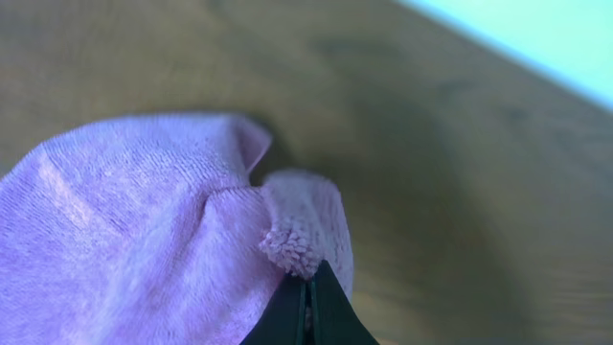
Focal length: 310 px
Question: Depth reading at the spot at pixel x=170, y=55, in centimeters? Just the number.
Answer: 25.5

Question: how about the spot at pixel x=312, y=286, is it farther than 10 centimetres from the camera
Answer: nope

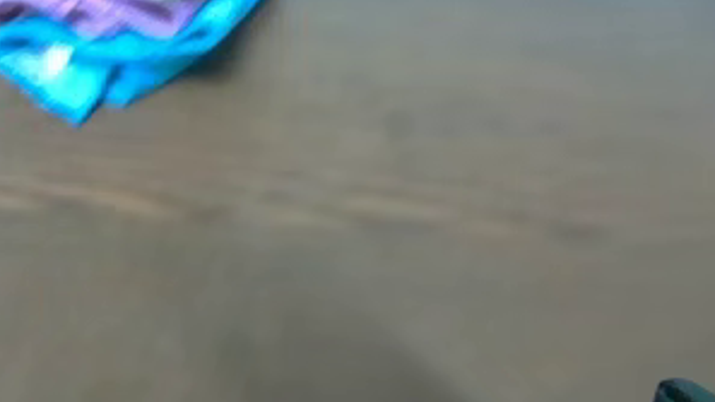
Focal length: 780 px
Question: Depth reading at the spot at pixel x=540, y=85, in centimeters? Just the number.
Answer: 43.0

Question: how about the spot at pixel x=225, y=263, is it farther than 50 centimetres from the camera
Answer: nope

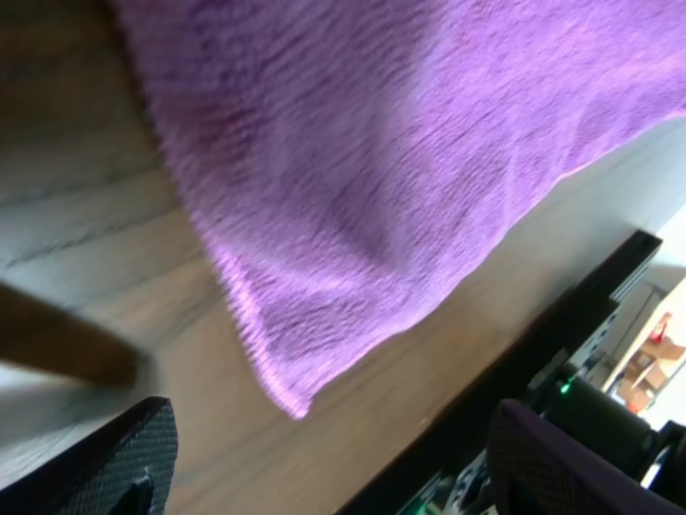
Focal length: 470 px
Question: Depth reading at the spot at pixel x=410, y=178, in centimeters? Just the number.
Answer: 11.5

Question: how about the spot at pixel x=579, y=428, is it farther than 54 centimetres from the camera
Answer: nope

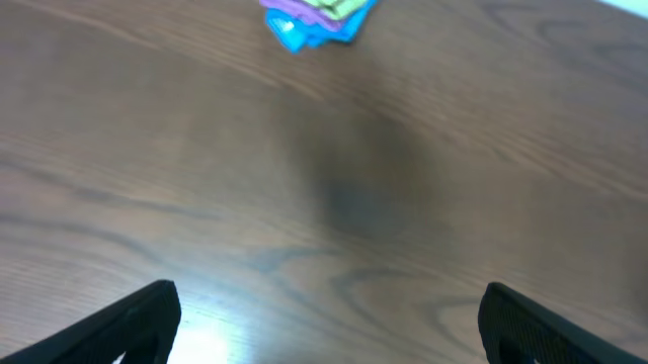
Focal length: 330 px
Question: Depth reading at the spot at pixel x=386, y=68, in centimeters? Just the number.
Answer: 45.5

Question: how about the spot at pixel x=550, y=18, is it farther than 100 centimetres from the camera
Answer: nope

